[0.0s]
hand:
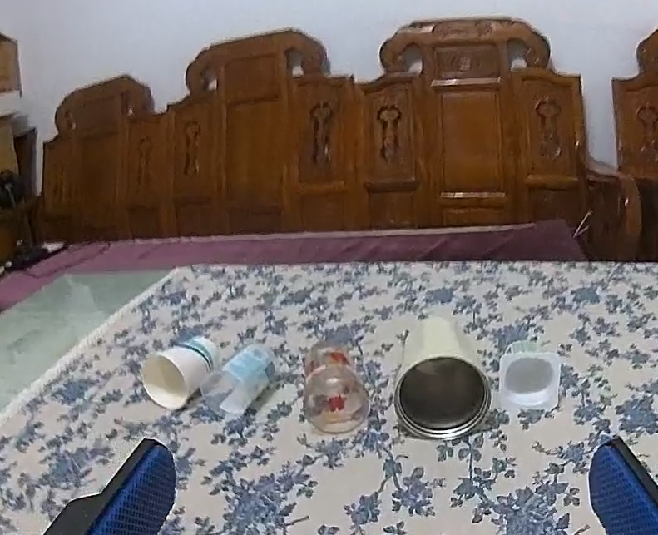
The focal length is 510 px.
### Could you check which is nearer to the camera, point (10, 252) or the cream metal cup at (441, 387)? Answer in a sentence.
Of point (10, 252) and the cream metal cup at (441, 387), the camera is closer to the cream metal cup at (441, 387).

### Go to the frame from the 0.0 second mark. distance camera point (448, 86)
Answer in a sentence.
Relative to the camera, point (448, 86) sits at a depth of 1.479 meters.

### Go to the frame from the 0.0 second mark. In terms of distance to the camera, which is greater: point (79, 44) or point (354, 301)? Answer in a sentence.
Of point (79, 44) and point (354, 301), the one with the larger depth is point (79, 44).

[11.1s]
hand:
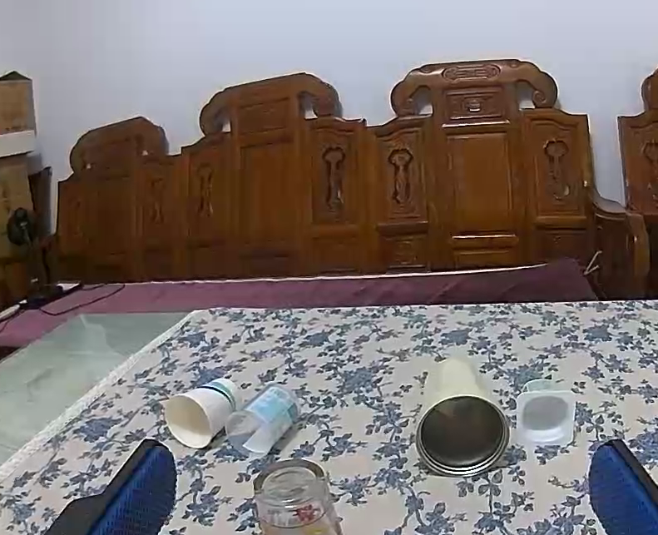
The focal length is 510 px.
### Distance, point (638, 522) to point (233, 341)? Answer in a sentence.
The distance separating point (638, 522) and point (233, 341) is roughly 0.858 meters.

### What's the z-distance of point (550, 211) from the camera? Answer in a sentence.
From the viewpoint of this photo, point (550, 211) is 1.444 meters away.

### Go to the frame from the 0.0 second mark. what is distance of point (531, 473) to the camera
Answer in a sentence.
The scene depth at point (531, 473) is 0.400 meters.

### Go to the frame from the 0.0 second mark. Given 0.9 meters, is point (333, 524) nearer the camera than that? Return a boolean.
true

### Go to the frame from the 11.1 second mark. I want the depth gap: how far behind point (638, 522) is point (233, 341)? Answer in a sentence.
The distance from the camera to point (233, 341) exceeds that to point (638, 522) by 0.823 meters.

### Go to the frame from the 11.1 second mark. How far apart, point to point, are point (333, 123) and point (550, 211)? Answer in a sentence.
In the real scene, point (333, 123) and point (550, 211) are separated by 0.753 meters, point to point.

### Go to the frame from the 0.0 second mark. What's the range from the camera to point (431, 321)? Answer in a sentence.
The z-distance from the camera to point (431, 321) is 0.550 meters.

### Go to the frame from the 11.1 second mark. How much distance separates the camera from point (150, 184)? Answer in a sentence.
The camera is separated from point (150, 184) by 1.902 meters.

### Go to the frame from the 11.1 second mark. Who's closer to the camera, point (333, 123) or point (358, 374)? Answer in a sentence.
Of point (333, 123) and point (358, 374), the shallower in depth is point (358, 374).

